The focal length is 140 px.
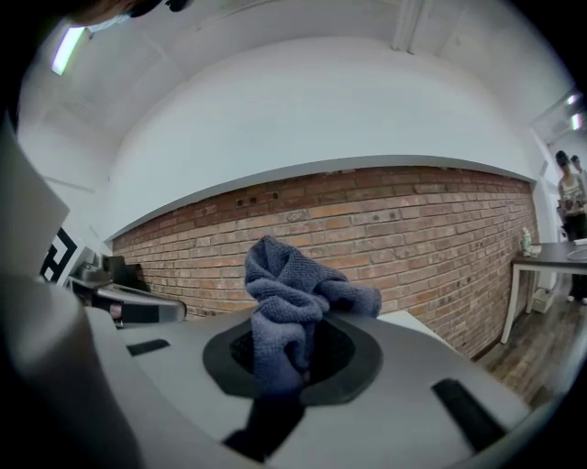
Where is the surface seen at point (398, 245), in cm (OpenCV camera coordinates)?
(46.7, 5.2, 54.6)

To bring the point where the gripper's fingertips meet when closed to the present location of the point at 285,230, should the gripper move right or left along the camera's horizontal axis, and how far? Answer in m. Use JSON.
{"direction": "left", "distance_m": 0.040}

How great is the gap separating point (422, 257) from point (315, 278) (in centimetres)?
73.4

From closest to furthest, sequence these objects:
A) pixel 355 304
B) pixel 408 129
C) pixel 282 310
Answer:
pixel 282 310 → pixel 355 304 → pixel 408 129

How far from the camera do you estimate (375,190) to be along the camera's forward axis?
1.924ft

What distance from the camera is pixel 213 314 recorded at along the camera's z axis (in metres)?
0.663

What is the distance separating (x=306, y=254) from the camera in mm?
613

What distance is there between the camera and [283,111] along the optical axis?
0.552 meters

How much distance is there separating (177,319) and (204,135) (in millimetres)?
930

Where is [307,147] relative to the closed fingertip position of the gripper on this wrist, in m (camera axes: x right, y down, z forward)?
(0.056, -0.404, 0.407)

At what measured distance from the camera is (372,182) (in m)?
0.591

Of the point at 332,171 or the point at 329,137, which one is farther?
the point at 332,171

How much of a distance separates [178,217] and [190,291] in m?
0.499

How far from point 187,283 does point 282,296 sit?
0.969 metres

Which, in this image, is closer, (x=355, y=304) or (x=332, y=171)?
(x=355, y=304)

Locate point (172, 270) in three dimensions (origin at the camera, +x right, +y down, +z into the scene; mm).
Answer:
(-840, 255, 748)

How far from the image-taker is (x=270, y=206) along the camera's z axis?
26.12 inches

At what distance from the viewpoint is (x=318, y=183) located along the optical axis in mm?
634

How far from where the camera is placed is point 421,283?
505mm

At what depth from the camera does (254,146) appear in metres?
0.554

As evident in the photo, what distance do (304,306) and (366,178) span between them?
694mm

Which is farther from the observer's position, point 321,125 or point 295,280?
point 321,125

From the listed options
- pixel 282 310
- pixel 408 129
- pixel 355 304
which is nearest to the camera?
pixel 282 310

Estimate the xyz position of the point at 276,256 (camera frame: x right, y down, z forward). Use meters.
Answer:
(-0.013, 0.016, 0.091)

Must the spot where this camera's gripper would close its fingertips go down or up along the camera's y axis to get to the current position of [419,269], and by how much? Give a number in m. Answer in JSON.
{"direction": "down", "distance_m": 0.118}

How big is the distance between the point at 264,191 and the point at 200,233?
0.459 m

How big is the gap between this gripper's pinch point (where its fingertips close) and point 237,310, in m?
0.705
